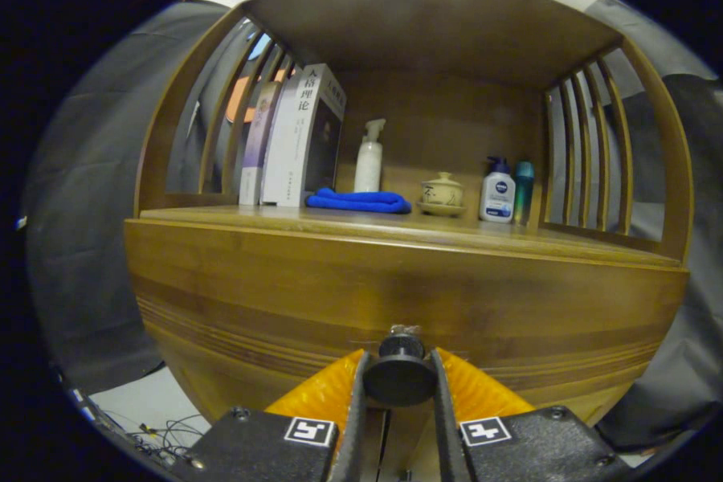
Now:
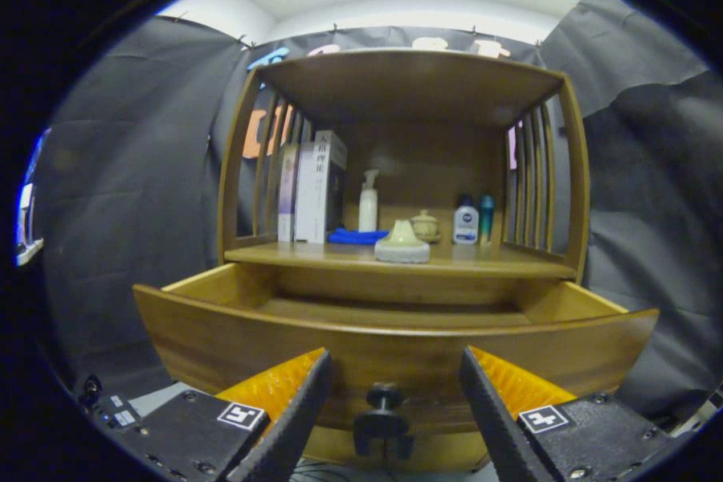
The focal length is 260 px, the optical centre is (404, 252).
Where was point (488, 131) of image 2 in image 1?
[525, 89]
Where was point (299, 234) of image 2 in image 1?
[267, 195]
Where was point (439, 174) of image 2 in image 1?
[464, 133]
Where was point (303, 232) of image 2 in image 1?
[272, 191]
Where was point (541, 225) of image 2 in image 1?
[608, 201]
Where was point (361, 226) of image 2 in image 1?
[358, 189]
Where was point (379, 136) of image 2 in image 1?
[389, 86]
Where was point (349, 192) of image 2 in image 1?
[344, 147]
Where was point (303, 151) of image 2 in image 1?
[284, 89]
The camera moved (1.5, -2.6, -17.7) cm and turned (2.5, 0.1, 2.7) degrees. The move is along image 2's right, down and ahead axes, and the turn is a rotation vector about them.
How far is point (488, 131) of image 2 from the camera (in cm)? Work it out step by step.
In image 1: (525, 89)
Lens distortion: too large to triangulate
Depth ~ 61.6 cm
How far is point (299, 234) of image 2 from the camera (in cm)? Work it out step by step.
In image 1: (267, 195)
Lens distortion: too large to triangulate
Depth ~ 51.1 cm
